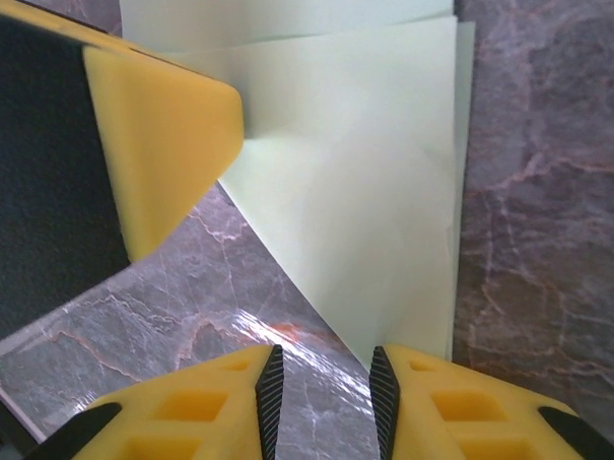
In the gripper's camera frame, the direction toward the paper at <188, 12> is up.
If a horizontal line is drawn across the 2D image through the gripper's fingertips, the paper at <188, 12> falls above it.
